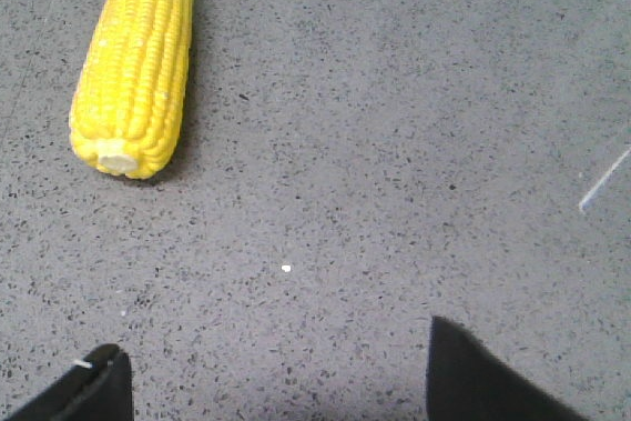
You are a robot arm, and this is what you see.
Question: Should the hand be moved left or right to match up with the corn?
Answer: Left.

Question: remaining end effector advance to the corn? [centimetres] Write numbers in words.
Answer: Fifteen centimetres.

